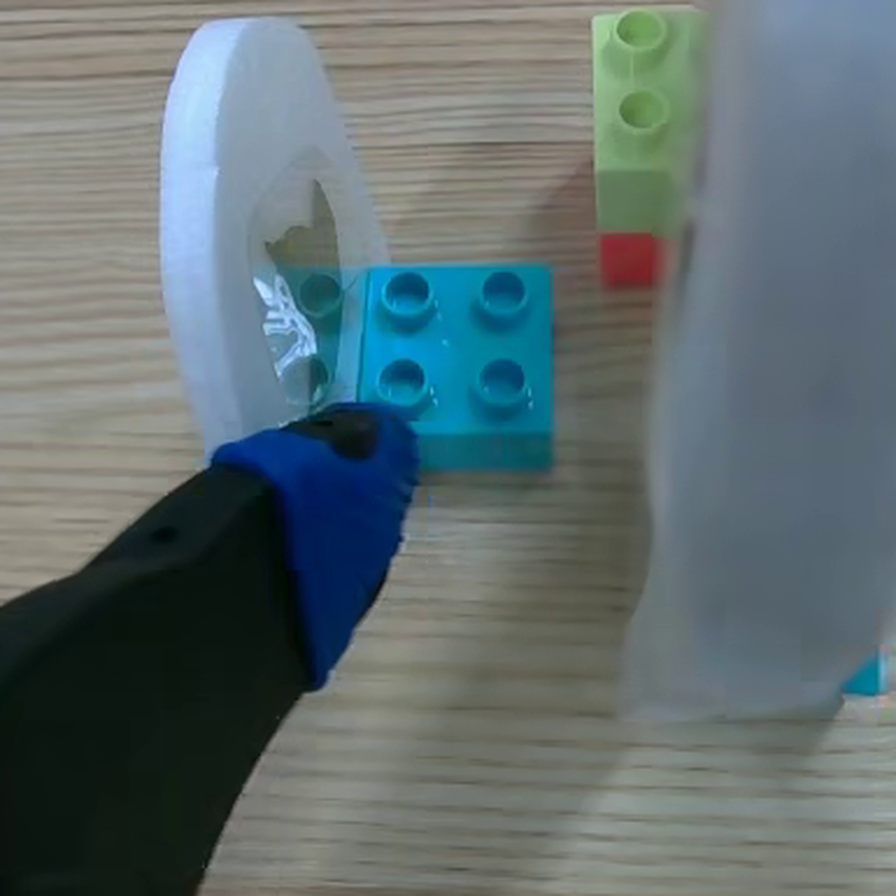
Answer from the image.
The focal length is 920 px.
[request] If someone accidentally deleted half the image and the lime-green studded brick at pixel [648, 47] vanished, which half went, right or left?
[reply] Right
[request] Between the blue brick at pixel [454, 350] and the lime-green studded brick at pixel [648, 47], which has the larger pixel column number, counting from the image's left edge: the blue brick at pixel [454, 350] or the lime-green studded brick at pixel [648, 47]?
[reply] The lime-green studded brick
